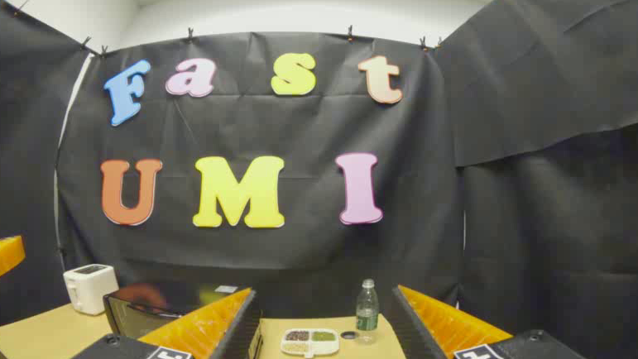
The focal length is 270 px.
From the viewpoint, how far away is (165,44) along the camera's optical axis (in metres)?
1.013

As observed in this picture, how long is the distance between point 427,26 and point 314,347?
195.9 cm

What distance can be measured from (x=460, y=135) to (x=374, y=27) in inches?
34.30

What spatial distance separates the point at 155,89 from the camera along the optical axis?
98.4 centimetres

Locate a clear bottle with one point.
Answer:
(366, 310)

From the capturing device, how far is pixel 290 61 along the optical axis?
3.653ft

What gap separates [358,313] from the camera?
611mm

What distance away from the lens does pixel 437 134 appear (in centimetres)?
109.9

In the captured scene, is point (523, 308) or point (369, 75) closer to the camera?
point (523, 308)

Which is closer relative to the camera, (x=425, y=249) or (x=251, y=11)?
(x=425, y=249)

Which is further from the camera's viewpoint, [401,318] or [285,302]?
[285,302]

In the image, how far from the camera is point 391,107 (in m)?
1.113

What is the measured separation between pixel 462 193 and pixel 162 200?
1.244 metres

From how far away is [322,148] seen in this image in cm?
104.1

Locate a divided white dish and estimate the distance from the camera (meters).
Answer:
[309,342], 0.596 meters

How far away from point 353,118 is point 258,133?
1.304ft

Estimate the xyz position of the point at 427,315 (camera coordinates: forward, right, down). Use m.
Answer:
(0.109, 0.055, 0.077)

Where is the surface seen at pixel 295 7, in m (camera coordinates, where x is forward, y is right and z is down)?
(1.325, -0.148, -1.227)

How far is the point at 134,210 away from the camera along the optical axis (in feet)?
2.921

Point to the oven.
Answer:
(154, 312)
